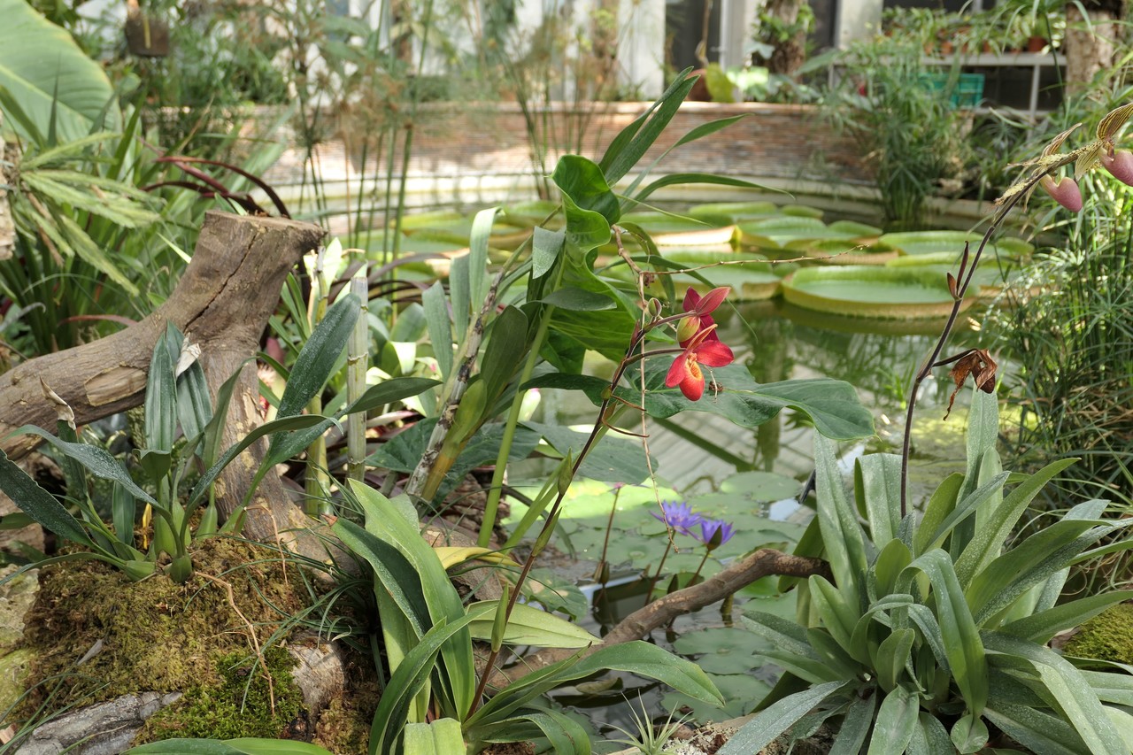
(1) How far is the broad green leaf at (601, 663) away from the weathered log at (679, 605) (m)? A rough figure will do. Digits only.
Solution: 0.2
(2) Quick one: depth of the moss covered rock at (185, 646) (m)? A rough figure will do. Digits only.
Solution: 1.3
(3) Give me the depth of the broad green leaf at (601, 663). Report lengths in m. A rough figure will do. Digits only.
Solution: 1.3
(4) What is the direct line distance between the surface at (230, 277) and the moss covered rock at (185, 646) (m)? A rough figure will do. Digits only.
Solution: 0.5
(5) Check whether the distance from the camera to the weathered log at (679, 605) is below 2 meters. Return a boolean.
Solution: true
